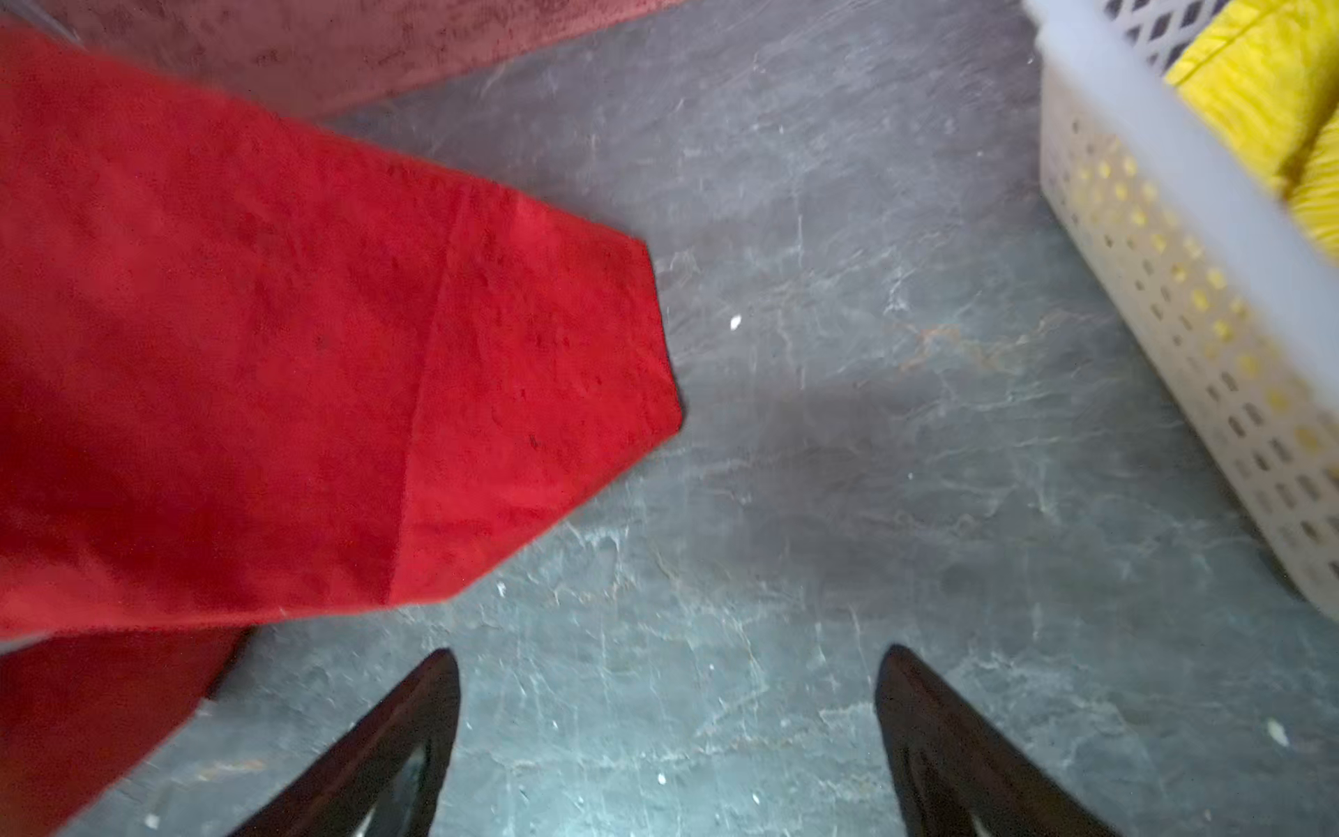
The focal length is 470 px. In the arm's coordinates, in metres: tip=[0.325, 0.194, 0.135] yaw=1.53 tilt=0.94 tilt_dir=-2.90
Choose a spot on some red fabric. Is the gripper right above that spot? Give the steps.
Red fabric: at (332, 361)
Where the gripper would land: (761, 656)
Gap right in the picture ≈ -0.117 m
Gap up in the picture ≈ 0.089 m
Picture right, in the arm's axes = (cos(yaw), sin(yaw)) = (cos(1.53), sin(1.53)) = (0.041, 0.999)
Picture up, in the arm's axes = (-sin(yaw), cos(yaw)) = (-0.999, 0.041)
Move = gap right × picture right + gap up × picture up = -0.117 × (0.041, 0.999) + 0.089 × (-0.999, 0.041) = (-0.094, -0.113) m
Target = tip + move = (0.325, 0.194) + (-0.094, -0.113) = (0.231, 0.081) m
Length of the move = √((-0.094)² + (-0.113)²) = 0.147 m
Lined up (within 0.02 m)? 0.147 ≥ 0.02, so no
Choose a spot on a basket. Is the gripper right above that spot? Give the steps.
Basket: at (1160, 245)
Where the gripper would land: (761, 656)
Gap right in the picture ≈ 0.148 m
Gap up in the picture ≈ 0.114 m
Picture right, in the arm's axes = (cos(yaw), sin(yaw)) = (cos(1.53), sin(1.53)) = (0.041, 0.999)
Picture up, in the arm's axes = (-sin(yaw), cos(yaw)) = (-0.999, 0.041)
Move = gap right × picture right + gap up × picture up = 0.148 × (0.041, 0.999) + 0.114 × (-0.999, 0.041) = (-0.108, 0.153) m
Target = tip + move = (0.325, 0.194) + (-0.108, 0.153) = (0.217, 0.347) m
Length of the move = √((-0.108)² + 0.153²) = 0.187 m
Lined up (within 0.02 m)? 0.187 ≥ 0.02, so no
